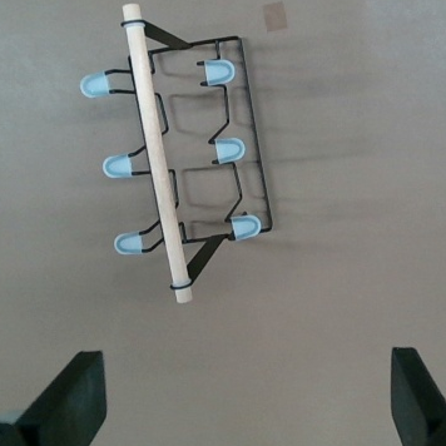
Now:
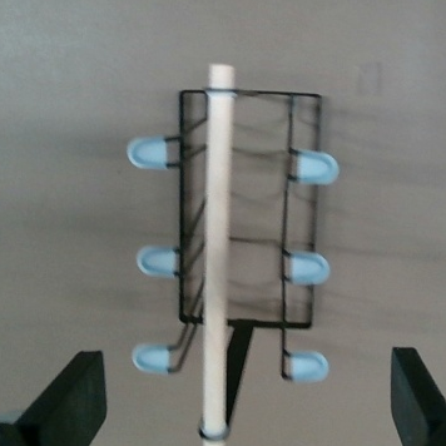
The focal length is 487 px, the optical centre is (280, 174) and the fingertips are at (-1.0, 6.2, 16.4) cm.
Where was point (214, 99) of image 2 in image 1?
[129, 30]
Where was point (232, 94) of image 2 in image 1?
[140, 24]
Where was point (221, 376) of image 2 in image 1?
[176, 238]
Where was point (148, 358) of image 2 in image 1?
[126, 244]
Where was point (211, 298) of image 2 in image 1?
[156, 179]
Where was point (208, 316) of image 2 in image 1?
[157, 194]
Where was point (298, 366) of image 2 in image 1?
[239, 228]
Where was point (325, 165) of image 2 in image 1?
[226, 69]
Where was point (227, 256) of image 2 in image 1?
[163, 146]
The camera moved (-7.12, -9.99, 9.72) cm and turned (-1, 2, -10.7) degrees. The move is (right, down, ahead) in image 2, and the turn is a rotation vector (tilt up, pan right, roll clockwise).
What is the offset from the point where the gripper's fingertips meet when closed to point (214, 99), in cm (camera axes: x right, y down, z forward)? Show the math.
In image 1: (129, 30)
Lens distortion: small
Corrected for the turn = (129, 30) rotated by (1, -2, 10.7) degrees = (140, -8)
Disparity in y = -8 − 99 = -107 px
Pixels from centre = -8 − 174 = -182 px
Depth = (focal length × move down − pixels from centre × move ahead) / disparity = (487 × (-9.99) − (-182) × 9.72) / (-107) = (-4865.13 − (-1769.04)) / (-107) = -3096.09 / (-107) = 28.9 cm
Right of the camera = (x − centre x) × depth / focal length = (214 − 280) × 28.9 / 487 = -3.9 cm
Down from the camera = (y − centre y) × depth / focal length = (99 − 174) × 28.9 / 487 = -4.5 cm
From the fingertips = (right, down, depth) − fingertips = (-3.9, -4.5, 28.9) − (-1.0, 6.2, 16.4) = (-2.9, -10.7, 12.5) cm
Between the fingers? no
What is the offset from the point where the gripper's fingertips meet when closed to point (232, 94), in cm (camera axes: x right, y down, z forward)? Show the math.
In image 1: (140, 24)
Lens distortion: small
Corrected for the turn = (140, 24) rotated by (1, -2, 10.7) degrees = (152, -12)
Disparity in y = -12 − 94 = -106 px
Pixels from centre = -12 − 174 = -186 px
Depth = (focal length × move down − pixels from centre × move ahead) / disparity = (487 × (-9.99) − (-186) × 9.72) / (-106) = (-4865.13 − (-1807.92)) / (-106) = -3057.21 / (-106) = 28.8 cm
Right of the camera = (x − centre x) × depth / focal length = (232 − 280) × 28.8 / 487 = -2.8 cm
Down from the camera = (y − centre y) × depth / focal length = (94 − 174) × 28.8 / 487 = -4.7 cm
From the fingertips = (right, down, depth) − fingertips = (-2.8, -4.7, 28.8) − (-1.0, 6.2, 16.4) = (-1.8, -10.9, 12.4) cm
Between the fingers? no
